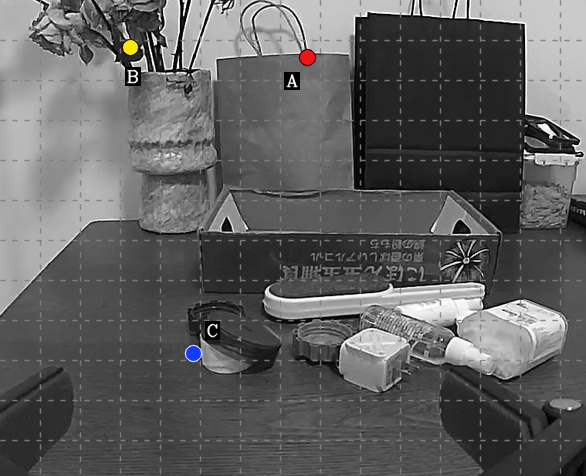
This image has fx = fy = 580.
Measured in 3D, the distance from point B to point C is 48.2 cm.
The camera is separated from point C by 49.9 cm.
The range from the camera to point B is 76.7 cm.
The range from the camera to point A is 84.9 cm.
